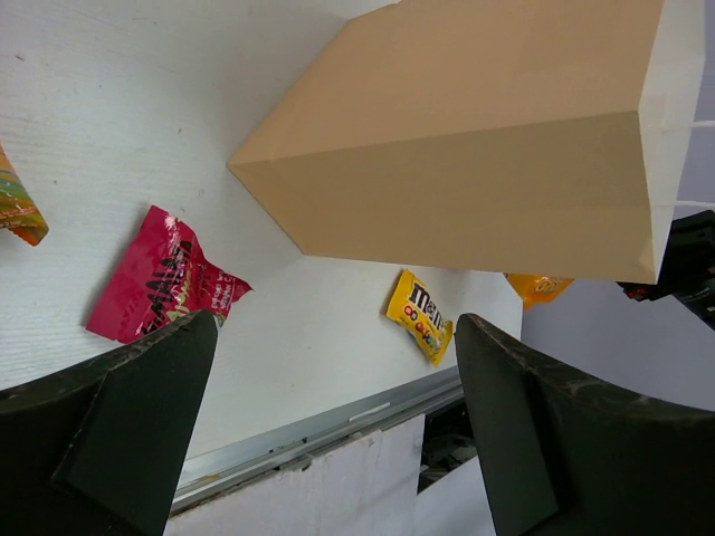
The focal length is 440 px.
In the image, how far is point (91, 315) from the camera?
0.902 ft

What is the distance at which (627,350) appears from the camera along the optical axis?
29.78 inches

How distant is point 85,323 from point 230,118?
0.589 feet

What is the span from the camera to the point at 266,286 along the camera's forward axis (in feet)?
1.230

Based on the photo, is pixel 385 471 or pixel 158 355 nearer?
pixel 158 355

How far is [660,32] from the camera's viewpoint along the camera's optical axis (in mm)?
178

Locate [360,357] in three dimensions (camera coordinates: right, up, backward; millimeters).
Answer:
(12, -93, -475)

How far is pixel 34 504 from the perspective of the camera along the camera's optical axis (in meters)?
0.069

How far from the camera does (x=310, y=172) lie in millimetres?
287

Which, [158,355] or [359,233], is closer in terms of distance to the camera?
[158,355]

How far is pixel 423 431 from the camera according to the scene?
1.898 feet

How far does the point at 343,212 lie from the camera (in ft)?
1.028

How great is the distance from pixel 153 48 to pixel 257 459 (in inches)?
13.21

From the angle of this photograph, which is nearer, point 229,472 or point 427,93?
point 427,93

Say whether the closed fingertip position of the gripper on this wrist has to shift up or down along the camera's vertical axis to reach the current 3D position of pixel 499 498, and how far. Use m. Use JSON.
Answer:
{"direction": "down", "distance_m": 0.038}

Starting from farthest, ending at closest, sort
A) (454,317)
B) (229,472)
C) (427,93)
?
(454,317), (229,472), (427,93)

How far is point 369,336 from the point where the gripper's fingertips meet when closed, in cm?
34.0

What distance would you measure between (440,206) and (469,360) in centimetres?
14.0

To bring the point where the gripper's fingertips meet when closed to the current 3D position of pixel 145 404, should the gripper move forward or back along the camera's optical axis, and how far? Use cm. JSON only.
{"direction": "back", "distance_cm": 4.9}

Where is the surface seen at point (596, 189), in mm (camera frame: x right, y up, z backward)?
(110, 37, -195)

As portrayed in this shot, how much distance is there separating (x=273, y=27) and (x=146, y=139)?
15.0cm

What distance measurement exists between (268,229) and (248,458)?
0.200 metres

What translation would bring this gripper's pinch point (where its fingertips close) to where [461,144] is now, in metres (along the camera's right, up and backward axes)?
(0.059, 0.077, -0.057)

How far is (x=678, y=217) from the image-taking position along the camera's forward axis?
27.47 inches

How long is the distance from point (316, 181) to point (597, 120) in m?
0.172

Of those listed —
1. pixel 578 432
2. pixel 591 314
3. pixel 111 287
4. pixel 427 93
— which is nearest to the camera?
pixel 578 432

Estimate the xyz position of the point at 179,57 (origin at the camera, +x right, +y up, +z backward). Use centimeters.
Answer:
(-11.8, 15.0, -30.3)
